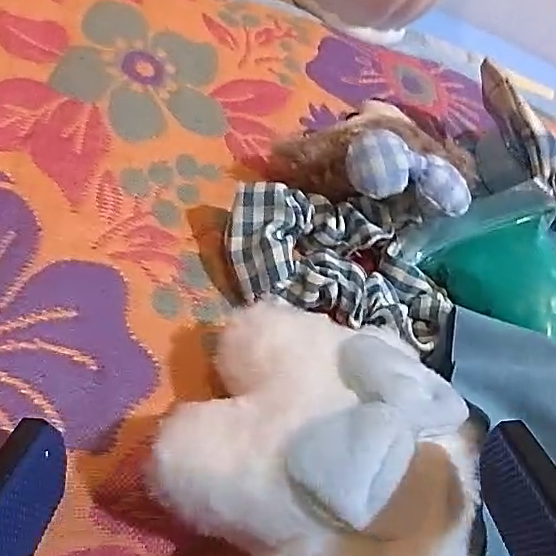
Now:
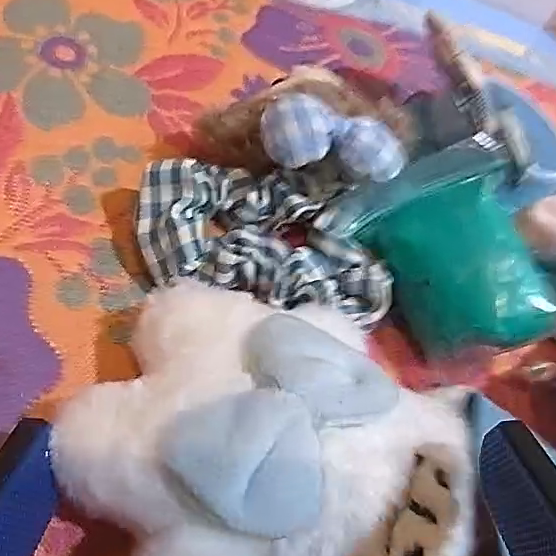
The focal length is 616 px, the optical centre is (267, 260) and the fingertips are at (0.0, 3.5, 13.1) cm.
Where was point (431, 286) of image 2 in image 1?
[492, 315]
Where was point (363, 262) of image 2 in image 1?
[430, 289]
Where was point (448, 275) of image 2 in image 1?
[509, 306]
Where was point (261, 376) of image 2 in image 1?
[364, 392]
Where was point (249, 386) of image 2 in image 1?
[355, 401]
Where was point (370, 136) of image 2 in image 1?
[444, 174]
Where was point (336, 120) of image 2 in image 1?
[414, 157]
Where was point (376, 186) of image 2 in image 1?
[444, 220]
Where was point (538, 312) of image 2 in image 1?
out of view
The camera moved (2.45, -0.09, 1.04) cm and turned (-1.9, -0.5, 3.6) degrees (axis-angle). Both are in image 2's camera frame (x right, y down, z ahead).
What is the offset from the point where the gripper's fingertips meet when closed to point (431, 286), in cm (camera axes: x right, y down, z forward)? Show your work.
Match in image 1: (492, 315)
Lens distortion: too large to triangulate
Estimated depth ≈ 16.8 cm
Right of the camera = (x - centre x) * depth / focal length = (431 - 267) * 16.8 / 616 = 4.5 cm
Down from the camera = (y - centre y) * depth / focal length = (286 - 260) * 16.8 / 616 = 0.7 cm
From the fingertips = (right, down, depth) - fingertips = (4.5, 0.7, 16.8) - (0.0, 3.5, 13.1) = (4.5, -2.8, 3.7) cm
Between the fingers? no
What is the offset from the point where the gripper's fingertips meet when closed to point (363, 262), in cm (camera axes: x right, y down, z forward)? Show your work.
Match in image 1: (430, 289)
Lens distortion: small
With the camera's turn undone = (430, 289) rotated by (1.9, 0.5, -3.6) degrees = (437, 258)
Shift in x = 437 - 363 = 74 px
Pixels from centre = 437 - 267 = 170 px
Depth = (focal length * move right - pixels from centre * move ahead) / shift = (616 * 2.45 - 170 * 1.04) / 74 = (1509.2 - 176.8) / 74 = 1332.4 / 74 = 18.0 cm
Right of the camera = (x - centre x) * depth / focal length = (363 - 267) * 18.0 / 616 = 2.8 cm
Down from the camera = (y - centre y) * depth / focal length = (262 - 260) * 18.0 / 616 = 0.1 cm
From the fingertips = (right, down, depth) - fingertips = (2.8, 0.1, 18.0) - (0.0, 3.5, 13.1) = (2.8, -3.4, 4.9) cm
Between the fingers? no
